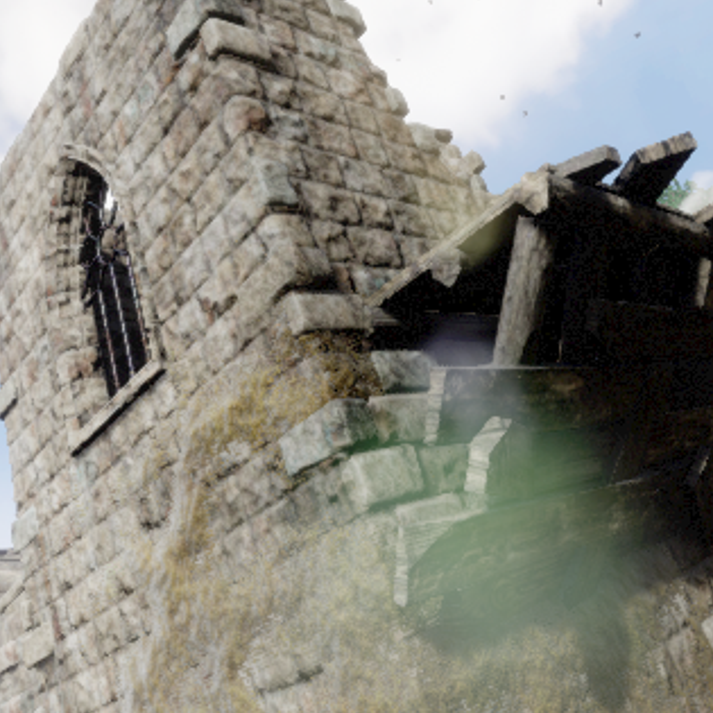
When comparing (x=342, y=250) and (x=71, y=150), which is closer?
(x=342, y=250)

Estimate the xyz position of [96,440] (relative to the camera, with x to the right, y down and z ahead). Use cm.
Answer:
(-264, 82, 813)

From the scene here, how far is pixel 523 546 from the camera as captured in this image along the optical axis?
5249mm

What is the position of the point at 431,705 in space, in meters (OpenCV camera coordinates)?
(0.50, 2.14, 4.69)

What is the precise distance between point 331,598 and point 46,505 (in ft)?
16.5

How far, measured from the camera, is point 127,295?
38.1 feet

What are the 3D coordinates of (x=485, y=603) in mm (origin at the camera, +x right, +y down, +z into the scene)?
(923, 1693, 5128)

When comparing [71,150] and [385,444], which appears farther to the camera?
[71,150]

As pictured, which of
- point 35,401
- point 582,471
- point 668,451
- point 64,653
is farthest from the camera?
point 35,401

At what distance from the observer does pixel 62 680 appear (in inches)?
338

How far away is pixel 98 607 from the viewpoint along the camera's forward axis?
7993 millimetres

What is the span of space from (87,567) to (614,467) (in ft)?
18.1

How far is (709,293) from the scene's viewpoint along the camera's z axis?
6.26 metres

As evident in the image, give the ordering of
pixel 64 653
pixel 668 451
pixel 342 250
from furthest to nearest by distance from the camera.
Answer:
1. pixel 64 653
2. pixel 668 451
3. pixel 342 250

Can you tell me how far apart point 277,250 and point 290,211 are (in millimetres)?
422

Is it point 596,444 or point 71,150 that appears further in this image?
point 71,150

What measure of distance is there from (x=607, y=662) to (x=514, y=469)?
7.49 ft

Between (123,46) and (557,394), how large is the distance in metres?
5.98

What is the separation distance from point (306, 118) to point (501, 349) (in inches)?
125

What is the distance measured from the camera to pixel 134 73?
7.67 m

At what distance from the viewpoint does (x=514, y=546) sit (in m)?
5.18

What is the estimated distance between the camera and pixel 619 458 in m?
5.93

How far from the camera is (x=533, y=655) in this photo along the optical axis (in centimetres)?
537
